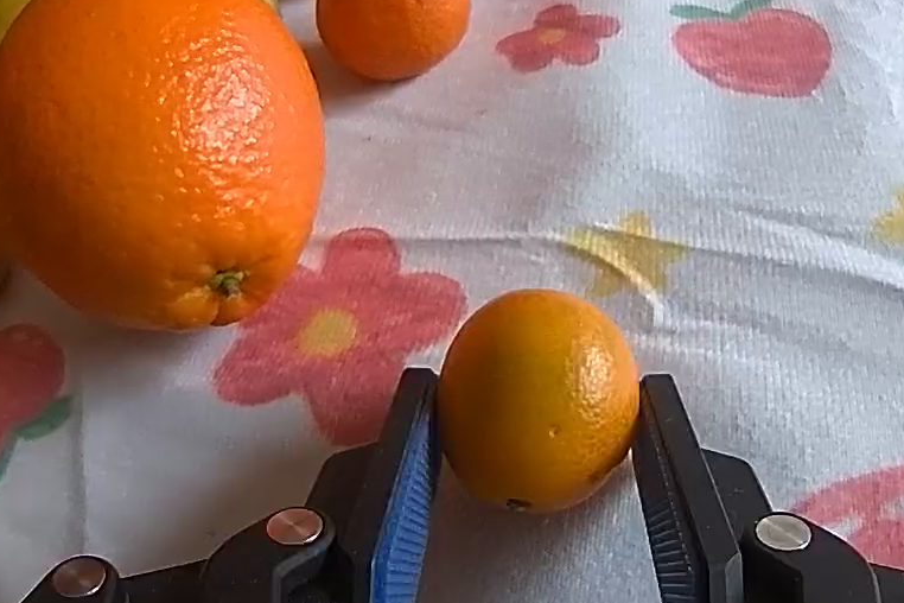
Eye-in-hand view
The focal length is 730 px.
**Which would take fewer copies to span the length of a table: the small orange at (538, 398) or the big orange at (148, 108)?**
The big orange

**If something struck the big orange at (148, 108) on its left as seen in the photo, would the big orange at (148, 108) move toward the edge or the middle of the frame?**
The middle

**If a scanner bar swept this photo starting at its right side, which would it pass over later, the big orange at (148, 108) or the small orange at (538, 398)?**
The big orange

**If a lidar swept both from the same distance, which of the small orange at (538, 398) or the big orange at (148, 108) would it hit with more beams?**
The big orange

